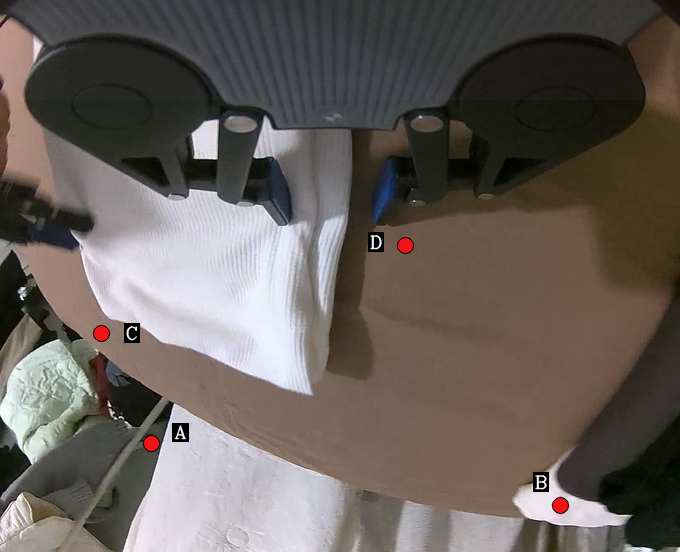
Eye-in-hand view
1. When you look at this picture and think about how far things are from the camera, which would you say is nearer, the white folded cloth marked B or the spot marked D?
The spot marked D.
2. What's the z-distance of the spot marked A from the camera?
714 millimeters.
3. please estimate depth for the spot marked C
419 millimeters.
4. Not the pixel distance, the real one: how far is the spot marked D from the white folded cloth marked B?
312 millimeters.
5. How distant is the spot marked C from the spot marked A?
508 millimeters.
